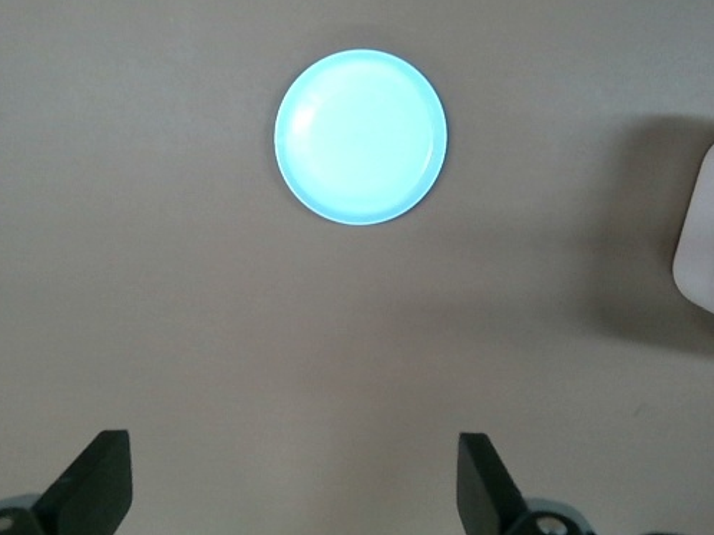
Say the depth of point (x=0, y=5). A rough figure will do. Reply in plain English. Depth: 23 in.
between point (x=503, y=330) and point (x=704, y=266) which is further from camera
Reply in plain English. Point (x=503, y=330).
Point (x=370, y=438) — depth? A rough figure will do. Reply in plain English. 27 in.
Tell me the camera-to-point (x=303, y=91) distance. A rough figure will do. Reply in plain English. 23 in from the camera.
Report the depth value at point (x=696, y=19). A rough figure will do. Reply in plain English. Approximately 23 in.
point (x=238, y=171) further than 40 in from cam nope
